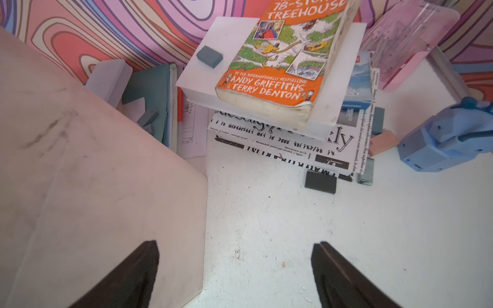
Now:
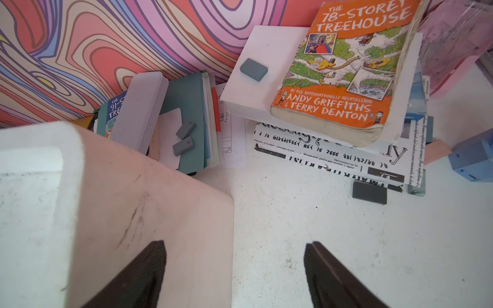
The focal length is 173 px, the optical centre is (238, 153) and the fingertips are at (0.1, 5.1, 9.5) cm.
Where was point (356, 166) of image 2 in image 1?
[304, 153]
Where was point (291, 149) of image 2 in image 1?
[244, 136]
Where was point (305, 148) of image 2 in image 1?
[258, 136]
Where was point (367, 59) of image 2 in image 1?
[307, 43]
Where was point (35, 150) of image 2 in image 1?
out of view
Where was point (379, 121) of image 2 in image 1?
[309, 99]
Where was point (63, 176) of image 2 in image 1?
out of view
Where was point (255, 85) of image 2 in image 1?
[210, 71]
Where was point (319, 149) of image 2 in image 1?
[271, 137]
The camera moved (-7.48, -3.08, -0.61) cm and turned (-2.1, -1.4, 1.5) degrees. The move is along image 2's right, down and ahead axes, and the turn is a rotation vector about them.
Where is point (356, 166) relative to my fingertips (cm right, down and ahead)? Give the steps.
Match in image 1: (304, 153)
Lens distortion: small
Without the rotation = (304, 153) rotated by (2.1, 1.4, -1.5) degrees = (309, 145)
Shift in x = 309 - 356 = -47 px
Pixels from centre = 309 - 238 = 71 px
Depth = (focal length * move right - pixels from centre * move ahead) / shift = (173 * (-7.48) - 71 * (-0.61)) / (-47) = (-1294.04 - (-43.31)) / (-47) = -1250.73 / (-47) = 26.6 cm
Right of the camera: about 18.3 cm
Down from the camera: about 1.8 cm
From the fingertips = (right, down, depth) - fingertips = (18.3, 1.8, 26.6) - (0.1, 5.1, 9.5) = (18.2, -3.3, 17.1) cm
Between the fingers? no
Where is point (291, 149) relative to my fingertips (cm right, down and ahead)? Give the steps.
Match in image 1: (244, 136)
Lens distortion: small
Without the rotation = (244, 136) rotated by (2.1, 1.4, -1.5) degrees = (248, 129)
Shift in x = 248 - 291 = -43 px
Pixels from centre = 248 - 238 = 10 px
Depth = (focal length * move right - pixels from centre * move ahead) / shift = (173 * (-7.48) - 10 * (-0.61)) / (-43) = (-1294.04 - (-6.1)) / (-43) = -1287.94 / (-43) = 30.0 cm
Right of the camera = (x - centre x) * depth / focal length = (291 - 238) * 30.0 / 173 = 9.2 cm
Down from the camera = (y - centre y) * depth / focal length = (149 - 153) * 30.0 / 173 = -0.7 cm
From the fingertips = (right, down, depth) - fingertips = (9.2, -0.7, 30.0) - (0.1, 5.1, 9.5) = (9.1, -5.8, 20.5) cm
Between the fingers? no
